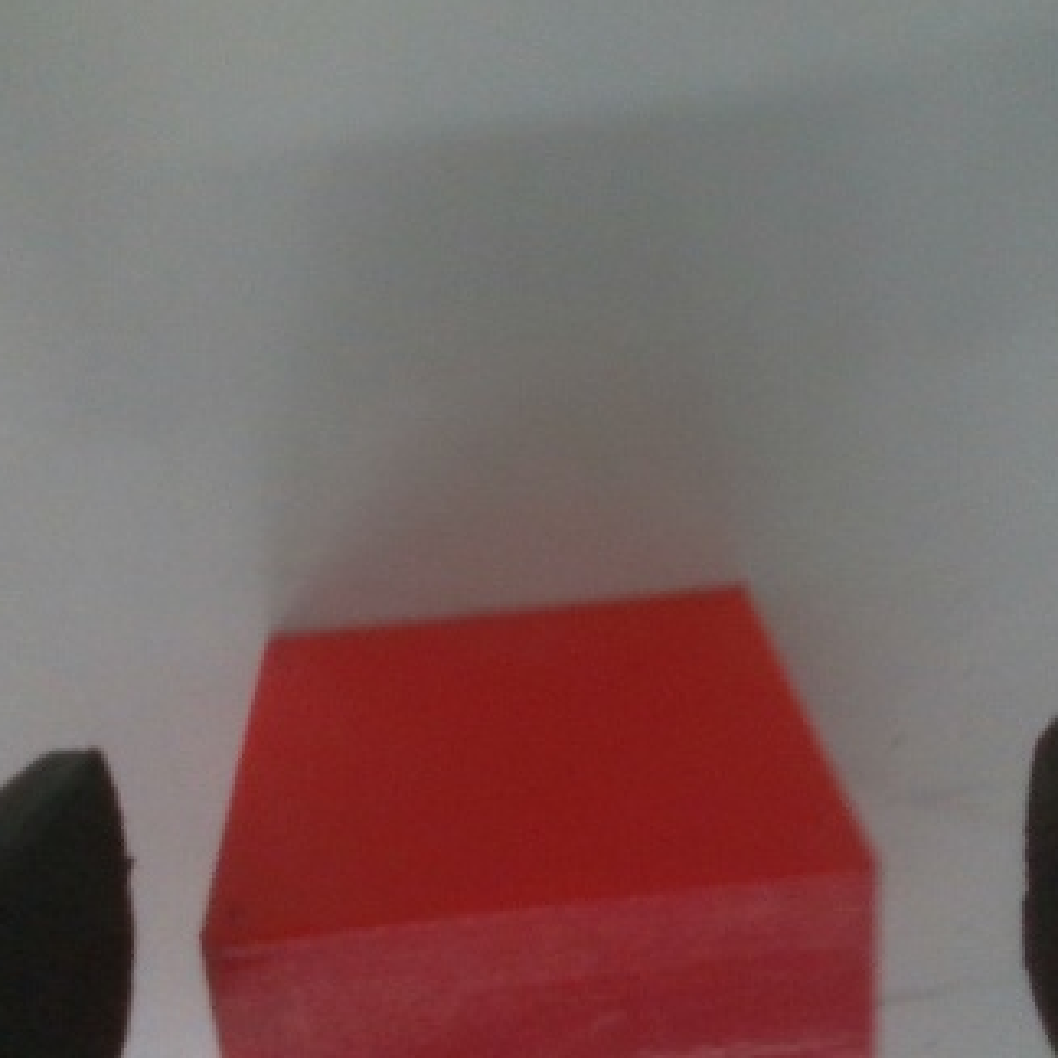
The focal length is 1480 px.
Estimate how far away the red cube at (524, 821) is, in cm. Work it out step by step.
Actual size: about 4.9 cm
Opposite edges: (226, 821), (857, 821)
Size in pixels = 857 - 226 = 631 px
Depth = focal length * actual size / size in pixels = 1480 * 4.9 / 631 = 11.5 cm
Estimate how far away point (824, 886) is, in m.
0.107
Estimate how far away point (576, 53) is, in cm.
13.7
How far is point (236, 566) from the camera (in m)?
0.142
